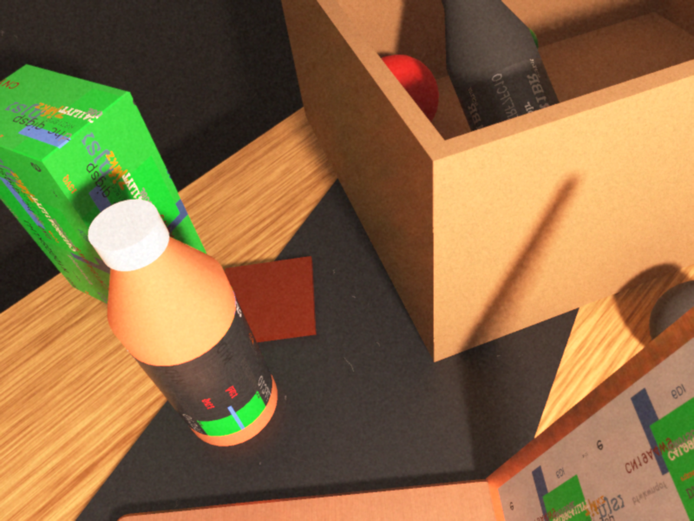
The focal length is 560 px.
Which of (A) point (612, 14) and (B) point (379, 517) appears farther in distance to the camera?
(A) point (612, 14)

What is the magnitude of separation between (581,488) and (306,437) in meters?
0.167

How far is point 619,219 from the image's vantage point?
12.54 inches

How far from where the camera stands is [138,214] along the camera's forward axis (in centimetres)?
24.1

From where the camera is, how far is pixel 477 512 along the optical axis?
11.58 inches

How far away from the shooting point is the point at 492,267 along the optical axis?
31.0cm

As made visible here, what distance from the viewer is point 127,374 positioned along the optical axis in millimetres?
393

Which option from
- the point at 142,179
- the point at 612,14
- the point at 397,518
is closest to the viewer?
the point at 397,518

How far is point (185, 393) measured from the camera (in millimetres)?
293

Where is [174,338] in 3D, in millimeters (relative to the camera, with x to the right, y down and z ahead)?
(-79, 36, 257)

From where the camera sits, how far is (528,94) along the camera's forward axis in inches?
14.19

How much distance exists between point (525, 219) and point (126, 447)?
28.0 cm

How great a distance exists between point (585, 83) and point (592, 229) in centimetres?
27.6

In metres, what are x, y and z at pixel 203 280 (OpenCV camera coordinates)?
(-0.068, 0.009, 0.264)

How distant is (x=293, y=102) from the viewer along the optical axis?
1036mm

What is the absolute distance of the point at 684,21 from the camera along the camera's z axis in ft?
1.853

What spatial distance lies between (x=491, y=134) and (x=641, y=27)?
1.495 feet

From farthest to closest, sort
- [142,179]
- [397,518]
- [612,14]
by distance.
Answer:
[612,14], [142,179], [397,518]

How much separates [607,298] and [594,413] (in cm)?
17.9

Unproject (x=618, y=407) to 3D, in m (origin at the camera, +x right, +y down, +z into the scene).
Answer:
(0.104, 0.056, 0.215)

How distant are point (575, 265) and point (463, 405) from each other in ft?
0.358

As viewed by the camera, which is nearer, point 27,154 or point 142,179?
point 27,154
